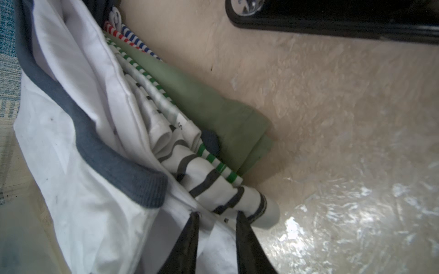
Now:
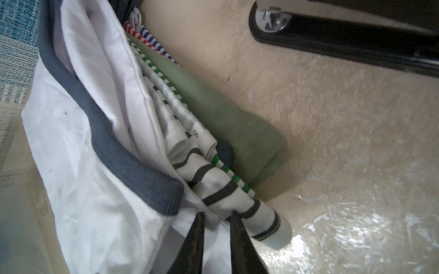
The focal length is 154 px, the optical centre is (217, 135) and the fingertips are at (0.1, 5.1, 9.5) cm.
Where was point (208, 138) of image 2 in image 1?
[192, 128]
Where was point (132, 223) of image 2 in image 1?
[119, 219]
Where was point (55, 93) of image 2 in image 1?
[39, 100]
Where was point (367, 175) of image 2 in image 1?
[353, 150]
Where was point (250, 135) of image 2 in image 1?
[235, 122]
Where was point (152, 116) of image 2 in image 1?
[135, 112]
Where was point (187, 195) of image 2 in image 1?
[172, 188]
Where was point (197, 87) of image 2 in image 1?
[180, 80]
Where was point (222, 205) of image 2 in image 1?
[207, 195]
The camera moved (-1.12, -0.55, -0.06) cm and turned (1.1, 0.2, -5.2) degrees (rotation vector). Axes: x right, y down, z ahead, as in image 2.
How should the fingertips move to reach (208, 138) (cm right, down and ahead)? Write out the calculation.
In image 1: (192, 128)
Lens distortion: small
Without the rotation = (192, 128) rotated by (-1.1, -0.2, 5.2) degrees = (192, 129)
Parallax in x = 192 - 208 = -16 px
Pixels from centre = 192 - 217 = -25 px
Depth = (focal length * move right - pixels from centre * move ahead) / parallax = (154 * (-1.12) - (-25) * (-0.06)) / (-16) = (-172.48 - 1.5) / (-16) = -173.98 / (-16) = 10.9 cm
Right of the camera = (x - centre x) * depth / focal length = (208 - 217) * 10.9 / 154 = -0.6 cm
Down from the camera = (y - centre y) * depth / focal length = (138 - 135) * 10.9 / 154 = 0.2 cm
From the fingertips = (right, down, depth) - fingertips = (-0.6, 0.2, 10.9) - (0.1, 5.1, 9.5) = (-0.7, -4.9, 1.4) cm
Between the fingers? no
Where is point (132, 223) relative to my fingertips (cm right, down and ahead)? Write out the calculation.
In image 1: (119, 219)
Lens distortion: small
Without the rotation = (119, 219) rotated by (-1.1, -0.2, 5.2) degrees = (110, 214)
Parallax in x = 110 - 132 = -22 px
Pixels from centre = 110 - 217 = -107 px
Depth = (focal length * move right - pixels from centre * move ahead) / parallax = (154 * (-1.12) - (-107) * (-0.06)) / (-22) = (-172.48 - 6.42) / (-22) = -178.9 / (-22) = 8.1 cm
Right of the camera ~ -4.4 cm
Down from the camera ~ 4.3 cm
From the fingertips = (right, down, depth) - fingertips = (-4.4, 4.3, 8.1) - (0.1, 5.1, 9.5) = (-4.5, -0.8, -1.4) cm
Between the fingers? maybe
